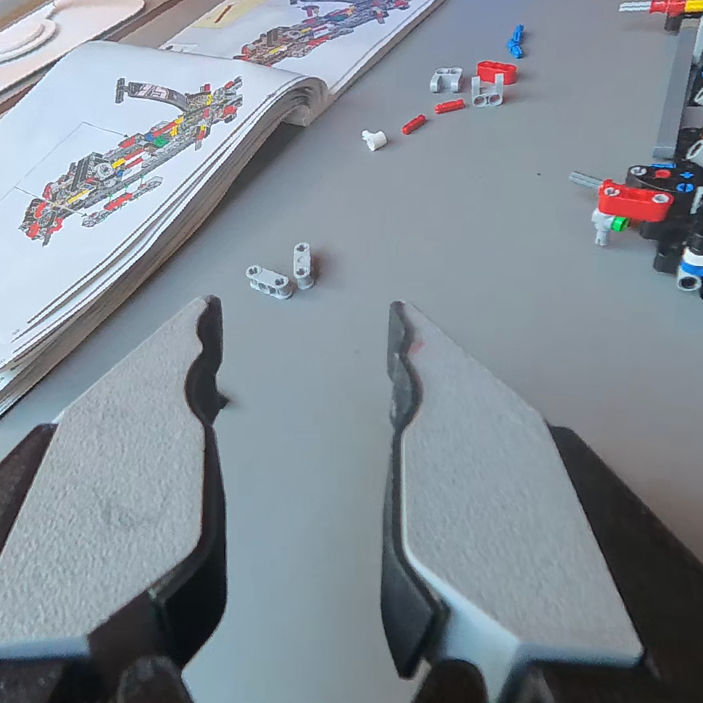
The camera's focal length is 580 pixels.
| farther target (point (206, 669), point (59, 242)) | point (59, 242) |
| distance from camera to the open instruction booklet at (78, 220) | 0.31 meters |
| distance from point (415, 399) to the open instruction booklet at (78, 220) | 0.27 meters |
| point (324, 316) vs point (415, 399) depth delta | 0.15 meters |
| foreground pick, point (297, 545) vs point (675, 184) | point (297, 545) |
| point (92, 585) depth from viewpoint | 0.07 meters |
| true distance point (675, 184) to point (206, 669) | 0.23 meters |
